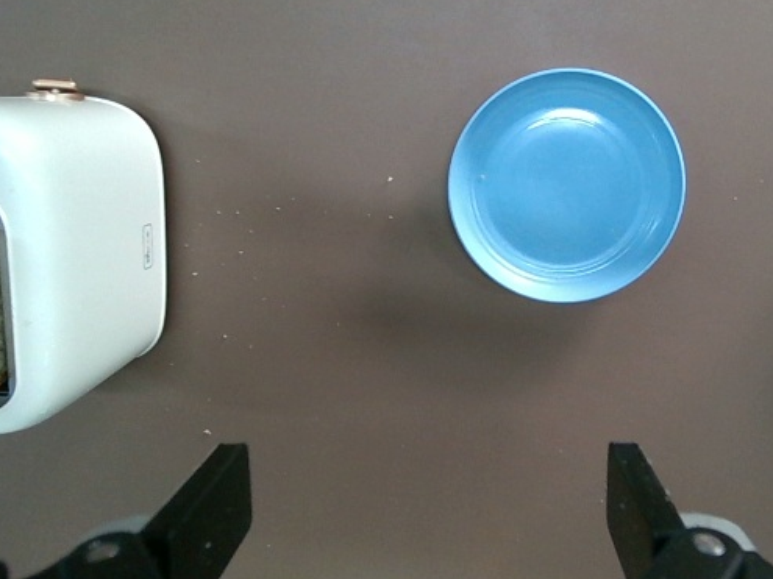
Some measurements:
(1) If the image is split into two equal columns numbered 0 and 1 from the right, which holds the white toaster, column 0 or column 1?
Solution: Column 1
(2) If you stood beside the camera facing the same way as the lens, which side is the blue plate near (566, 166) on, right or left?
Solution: Right
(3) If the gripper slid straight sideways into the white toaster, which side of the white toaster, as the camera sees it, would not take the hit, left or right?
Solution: Left
